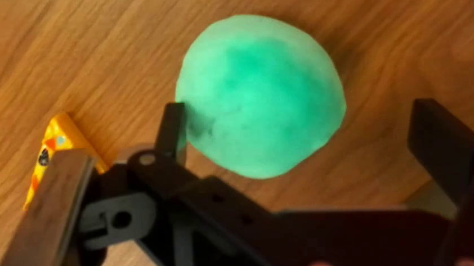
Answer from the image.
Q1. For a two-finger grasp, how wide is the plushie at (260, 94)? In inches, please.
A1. Looks like 2.7 in.

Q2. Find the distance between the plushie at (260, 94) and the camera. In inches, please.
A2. 6.1 in or so.

